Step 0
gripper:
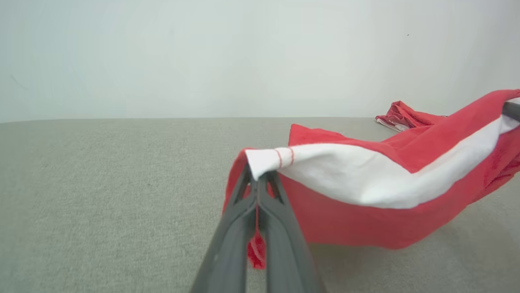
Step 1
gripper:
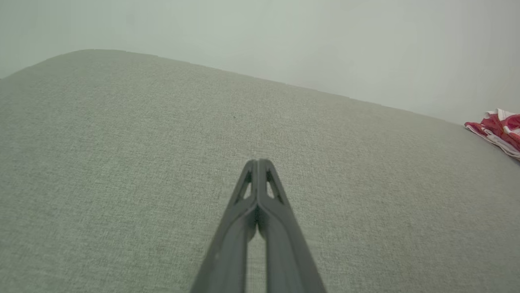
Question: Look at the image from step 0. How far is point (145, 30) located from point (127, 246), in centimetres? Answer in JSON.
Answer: {"value_cm": 43.6}

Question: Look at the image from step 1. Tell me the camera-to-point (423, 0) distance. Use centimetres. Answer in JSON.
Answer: {"value_cm": 51.0}

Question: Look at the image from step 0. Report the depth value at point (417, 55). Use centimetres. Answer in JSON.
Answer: {"value_cm": 72.6}

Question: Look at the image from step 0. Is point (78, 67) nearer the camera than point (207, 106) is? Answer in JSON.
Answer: {"value": true}

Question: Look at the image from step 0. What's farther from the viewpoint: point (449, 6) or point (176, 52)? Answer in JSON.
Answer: {"value": "point (449, 6)"}

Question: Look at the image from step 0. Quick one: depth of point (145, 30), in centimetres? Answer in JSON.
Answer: {"value_cm": 46.9}

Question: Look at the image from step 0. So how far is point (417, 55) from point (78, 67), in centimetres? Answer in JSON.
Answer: {"value_cm": 88.1}

